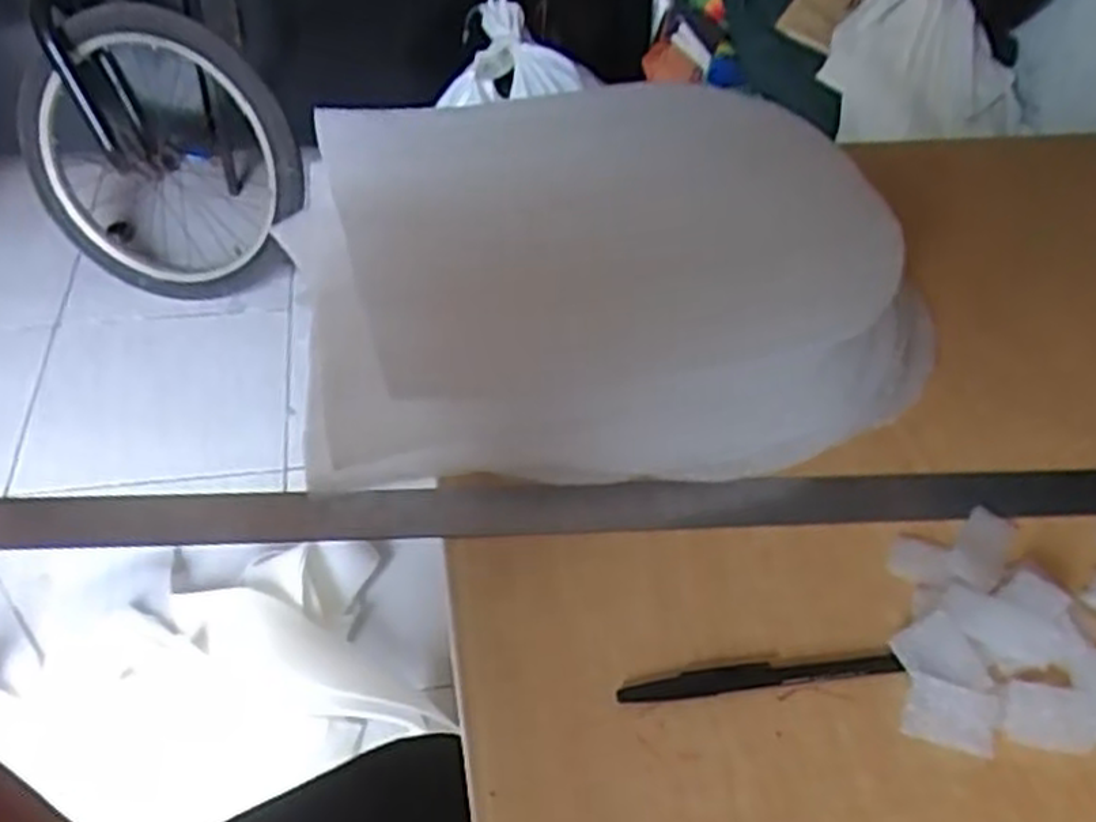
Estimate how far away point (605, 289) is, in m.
0.511
